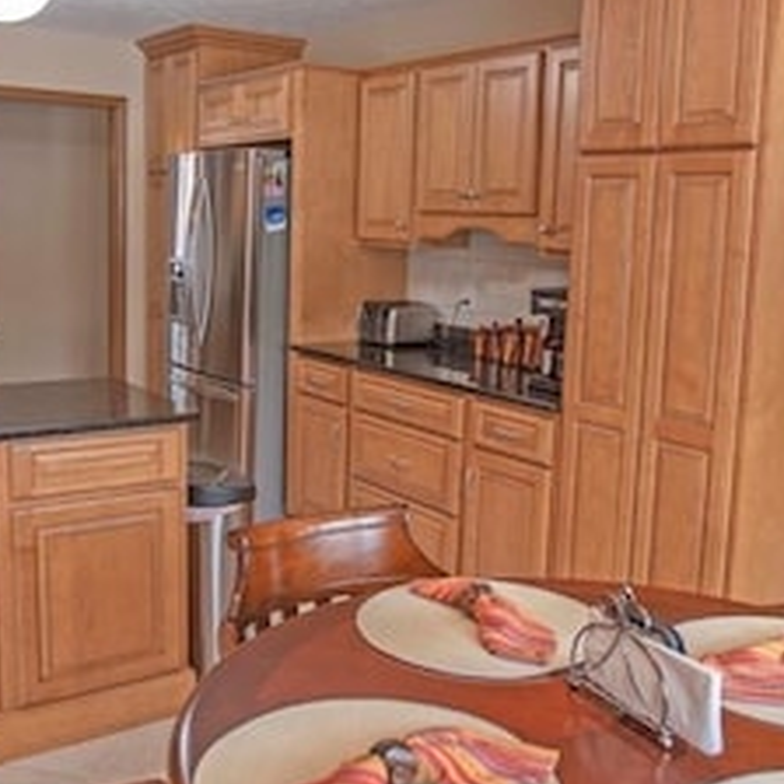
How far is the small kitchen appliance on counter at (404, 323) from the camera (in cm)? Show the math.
Edge pixels: (357, 323), (440, 323)
Physical size ≈ 35.2 cm
Apparent size = 440 - 357 = 83 px
Focal length ≈ 1050 px
Distance from the camera = focal length × physical size / apparent size = 1050 × 35.2 / 83 = 445.3 cm
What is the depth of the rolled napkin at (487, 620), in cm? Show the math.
Edge pixels: (431, 578), (550, 664)
Physical size ≈ 21.8 cm
Apparent size = √((550 - 431)² + (664 - 578)²) = 147 px
Distance from the camera = focal length × physical size / apparent size = 1050 × 21.8 / 147 = 155.7 cm
